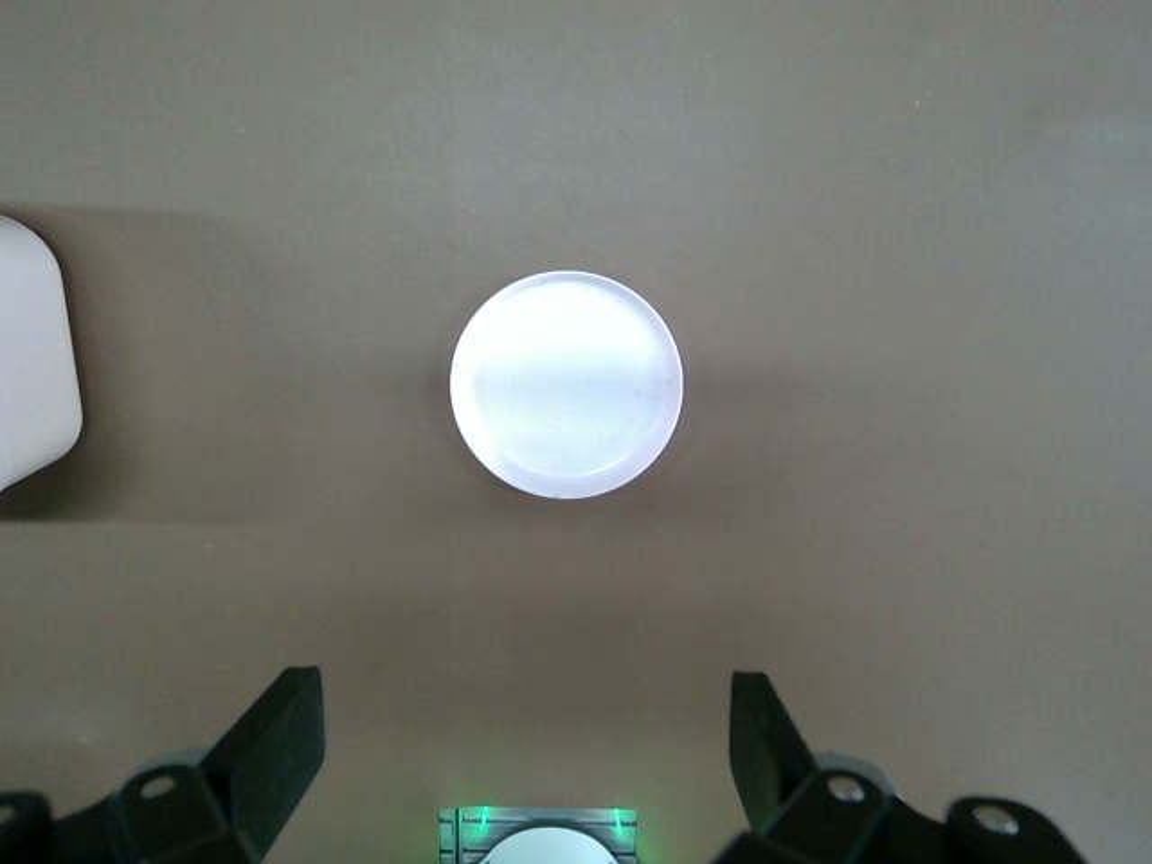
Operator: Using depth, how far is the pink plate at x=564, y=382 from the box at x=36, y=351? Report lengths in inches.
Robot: 15.2 in
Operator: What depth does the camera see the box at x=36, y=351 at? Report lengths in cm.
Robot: 49.8 cm
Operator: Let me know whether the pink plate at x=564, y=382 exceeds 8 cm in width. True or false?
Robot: True
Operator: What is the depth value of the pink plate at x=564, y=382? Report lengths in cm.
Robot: 56.9 cm
